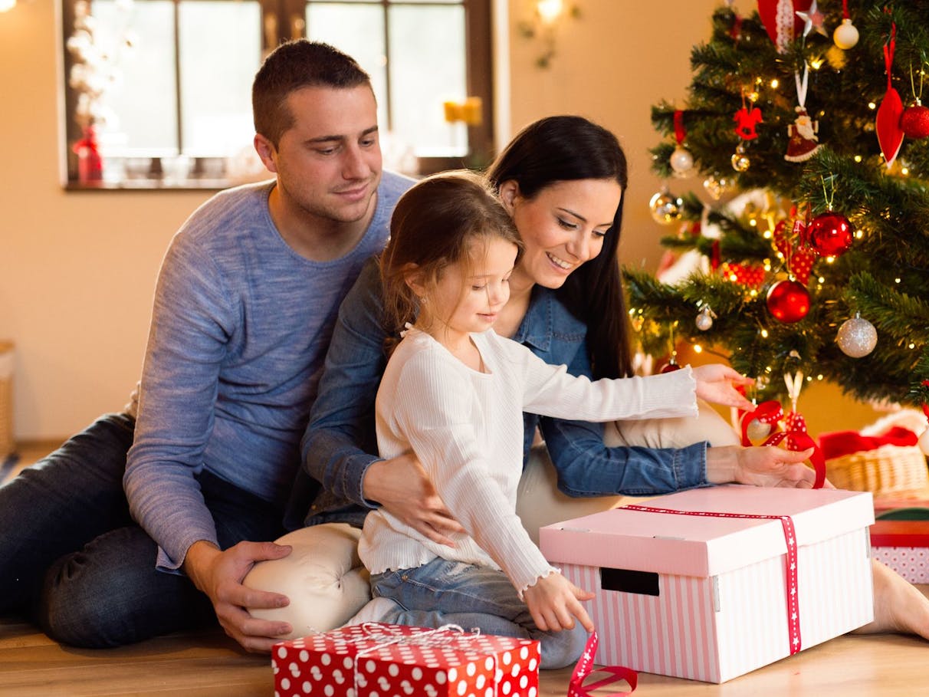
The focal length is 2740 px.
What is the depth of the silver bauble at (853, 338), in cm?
360.4
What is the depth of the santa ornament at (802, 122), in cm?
374.8
